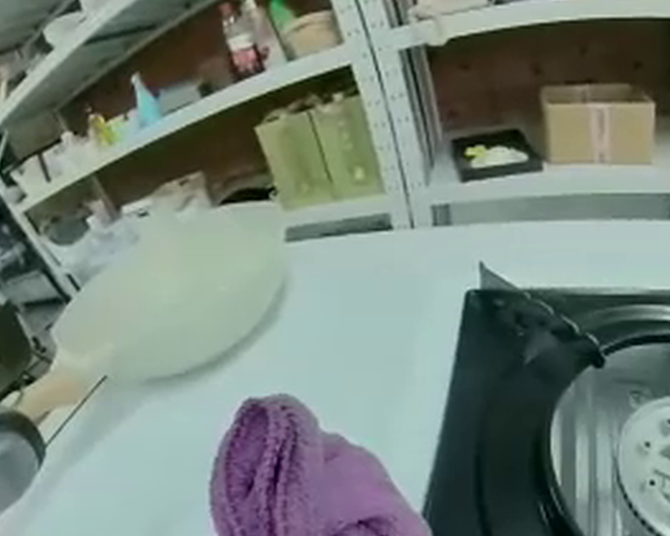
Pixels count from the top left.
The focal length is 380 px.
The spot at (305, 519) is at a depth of 3.3 inches.
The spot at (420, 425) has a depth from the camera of 10.2 inches.
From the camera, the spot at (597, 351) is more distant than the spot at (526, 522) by 1.7 inches.
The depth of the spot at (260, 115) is 70.7 inches.
